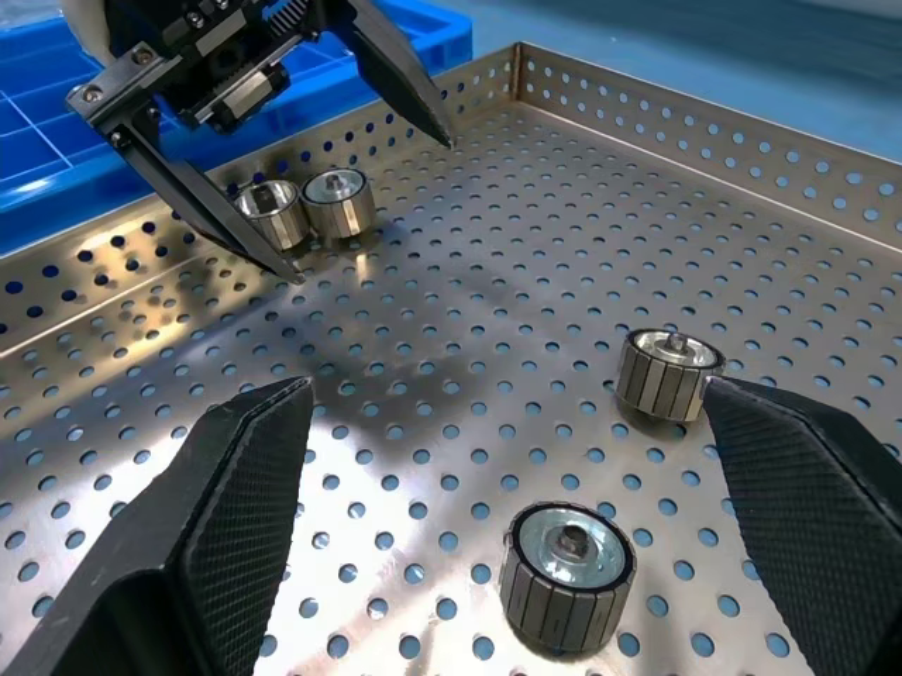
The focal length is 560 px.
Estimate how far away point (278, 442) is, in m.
0.08
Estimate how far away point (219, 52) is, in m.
0.19
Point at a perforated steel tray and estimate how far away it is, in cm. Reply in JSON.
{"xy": [602, 203], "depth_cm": 30.9}
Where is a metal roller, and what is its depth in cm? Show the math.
Pixel: (665, 365)
Edges: (649, 415), (682, 334)
Apparent size = √((682 - 649)² + (415 - 334)²) = 87 px
Actual size ≈ 3.2 cm
Distance from the camera = focal length · actual size / apparent size = 560 · 3.2 / 87 = 20.6 cm
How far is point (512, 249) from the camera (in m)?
0.28
